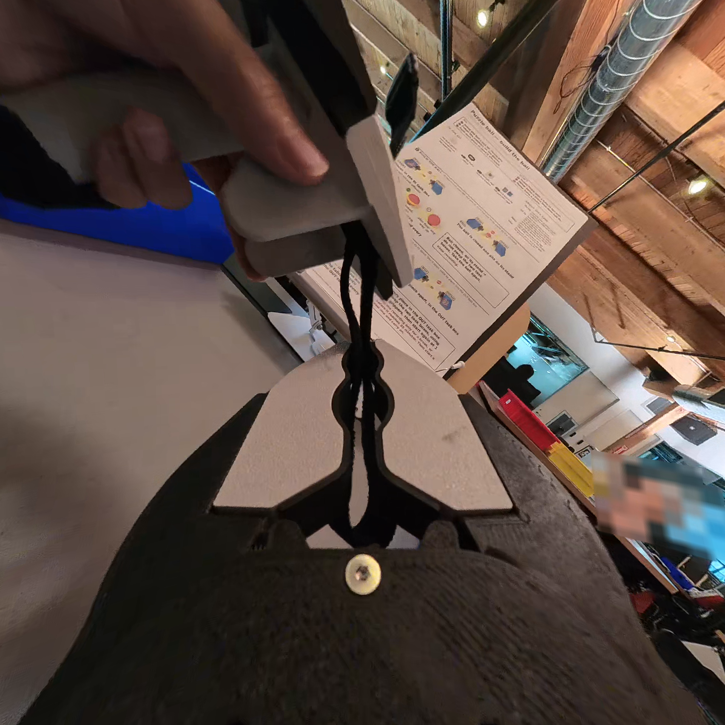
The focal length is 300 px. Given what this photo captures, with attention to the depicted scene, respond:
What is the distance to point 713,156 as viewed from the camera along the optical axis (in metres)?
2.281

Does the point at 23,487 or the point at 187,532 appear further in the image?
the point at 23,487

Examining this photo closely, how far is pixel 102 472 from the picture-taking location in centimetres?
17.0

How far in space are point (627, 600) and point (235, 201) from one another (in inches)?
5.27

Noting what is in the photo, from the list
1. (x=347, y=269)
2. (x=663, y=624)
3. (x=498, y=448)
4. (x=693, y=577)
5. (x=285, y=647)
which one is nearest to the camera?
(x=285, y=647)

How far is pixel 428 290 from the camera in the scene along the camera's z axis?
42.2cm

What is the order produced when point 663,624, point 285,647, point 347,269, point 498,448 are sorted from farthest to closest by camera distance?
point 663,624, point 347,269, point 498,448, point 285,647

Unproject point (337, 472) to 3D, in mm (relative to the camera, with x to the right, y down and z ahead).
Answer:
(-6, 26, 71)

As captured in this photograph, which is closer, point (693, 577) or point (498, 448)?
point (498, 448)

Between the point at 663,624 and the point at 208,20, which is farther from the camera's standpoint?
the point at 663,624

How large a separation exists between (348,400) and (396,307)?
32.2cm

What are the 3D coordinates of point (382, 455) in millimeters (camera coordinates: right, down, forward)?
(5, 23, 75)

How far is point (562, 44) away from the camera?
2.247 meters

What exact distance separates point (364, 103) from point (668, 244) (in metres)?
4.943

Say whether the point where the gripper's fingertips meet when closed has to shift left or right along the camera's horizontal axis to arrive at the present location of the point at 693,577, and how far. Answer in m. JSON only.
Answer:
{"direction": "right", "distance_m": 4.309}

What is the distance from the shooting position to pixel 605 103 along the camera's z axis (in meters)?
2.107

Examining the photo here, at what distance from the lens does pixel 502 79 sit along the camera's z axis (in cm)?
357.9

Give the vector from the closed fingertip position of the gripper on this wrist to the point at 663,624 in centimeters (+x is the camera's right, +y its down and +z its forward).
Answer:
(352.8, 307.6, 341.9)

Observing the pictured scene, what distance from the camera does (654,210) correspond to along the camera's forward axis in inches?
133.99

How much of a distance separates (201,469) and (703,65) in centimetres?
398.8

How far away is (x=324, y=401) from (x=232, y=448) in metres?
0.028

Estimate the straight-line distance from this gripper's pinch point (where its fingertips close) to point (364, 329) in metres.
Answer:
0.020

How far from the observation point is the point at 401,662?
1.61 inches

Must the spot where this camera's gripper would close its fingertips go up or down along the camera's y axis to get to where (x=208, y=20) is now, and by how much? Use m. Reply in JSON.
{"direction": "up", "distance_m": 0.081}

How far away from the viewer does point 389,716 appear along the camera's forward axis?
0.122ft

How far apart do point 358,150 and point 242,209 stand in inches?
1.65

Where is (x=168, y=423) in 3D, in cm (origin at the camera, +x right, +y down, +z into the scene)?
(-14.2, 4.4, 22.3)
